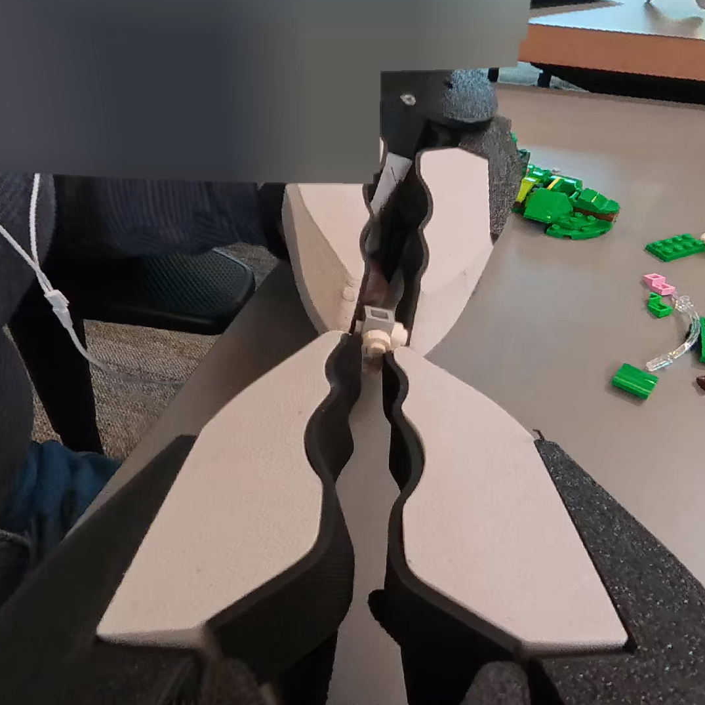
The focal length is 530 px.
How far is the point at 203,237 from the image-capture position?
1.004ft

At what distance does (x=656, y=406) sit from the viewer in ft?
0.73

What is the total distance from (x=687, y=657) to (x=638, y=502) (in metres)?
0.15

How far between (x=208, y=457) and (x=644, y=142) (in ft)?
1.55

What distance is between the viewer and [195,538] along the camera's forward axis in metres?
0.07

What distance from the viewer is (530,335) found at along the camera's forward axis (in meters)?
0.26

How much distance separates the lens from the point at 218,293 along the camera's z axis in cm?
34.1

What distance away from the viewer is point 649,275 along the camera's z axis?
0.949ft

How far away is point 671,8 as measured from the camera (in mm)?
570

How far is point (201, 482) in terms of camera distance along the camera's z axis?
8.4 centimetres

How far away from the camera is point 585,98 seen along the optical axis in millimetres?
512

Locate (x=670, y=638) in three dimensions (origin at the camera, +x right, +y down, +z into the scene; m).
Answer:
(0.038, 0.034, 0.060)

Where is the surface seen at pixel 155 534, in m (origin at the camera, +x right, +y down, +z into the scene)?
(-0.028, 0.026, 0.075)

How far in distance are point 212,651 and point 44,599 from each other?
0.078 feet

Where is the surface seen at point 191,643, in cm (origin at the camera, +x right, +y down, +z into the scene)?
(-1.9, 3.5, 6.1)
